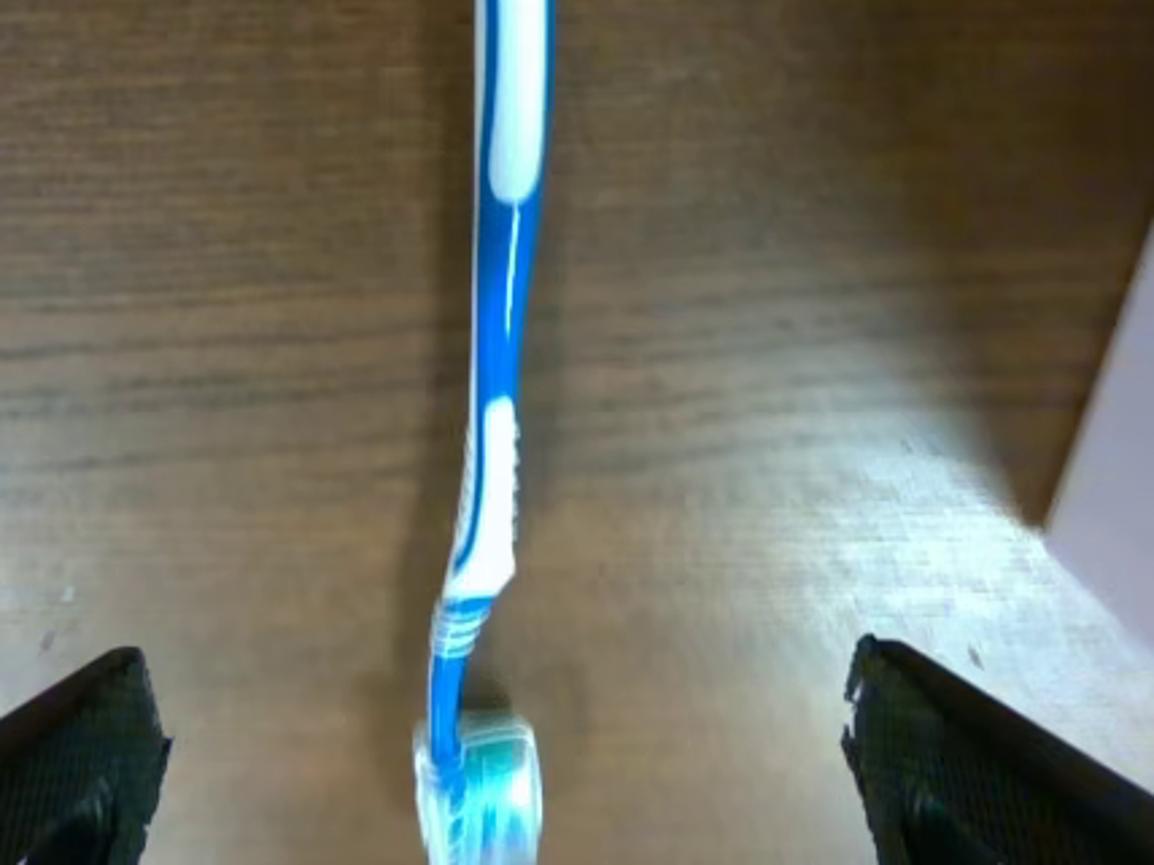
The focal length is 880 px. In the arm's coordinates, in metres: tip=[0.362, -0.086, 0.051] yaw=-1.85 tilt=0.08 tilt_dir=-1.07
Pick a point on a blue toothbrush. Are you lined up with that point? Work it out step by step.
Blue toothbrush: pixel (478, 772)
Where the gripper would land: (493, 469)
Error right in the picture ≈ -0.003 m
Error up in the picture ≈ -0.067 m
Picture right, in the arm's axes = (cos(yaw), sin(yaw)) = (cos(-1.85), sin(-1.85)) = (-0.276, -0.961)
Picture up, in the arm's axes = (-sin(yaw), cos(yaw)) = (0.961, -0.276)
Move = error right × picture right + error up × picture up = -0.003 × (-0.276, -0.961) + (-0.067) × (0.961, -0.276) = (-0.064, 0.021) m
Goal = tip + move = (0.362, -0.086) + (-0.064, 0.021) = (0.298, -0.065) m
Length of the move = √((-0.064)² + 0.021²) = 0.067 m
Lined up (within 0.02 m)? 0.067 ≥ 0.02, so no
